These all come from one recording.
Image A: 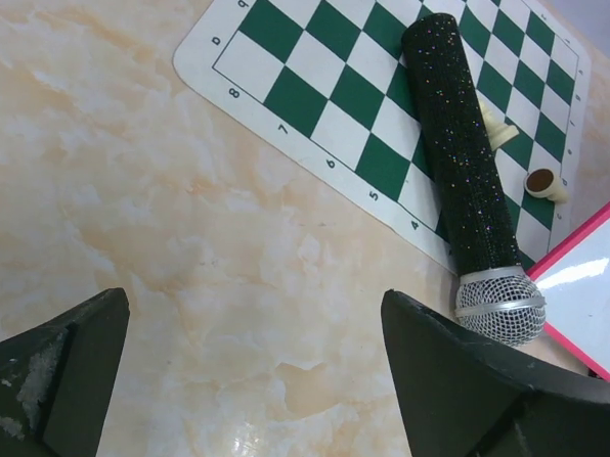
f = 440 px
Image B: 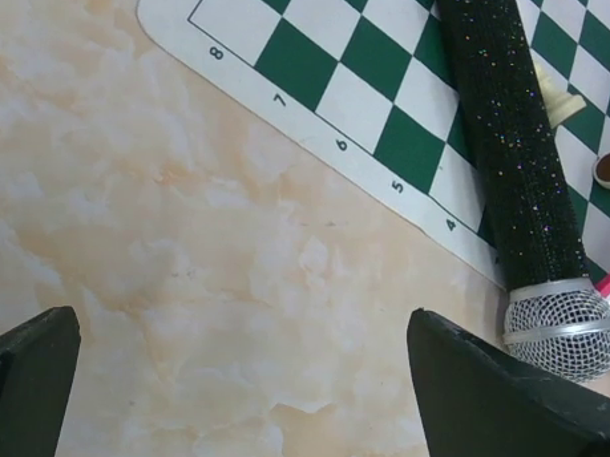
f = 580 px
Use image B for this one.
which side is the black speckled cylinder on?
Right.
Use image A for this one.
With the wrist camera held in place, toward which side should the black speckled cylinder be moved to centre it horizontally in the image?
Left.
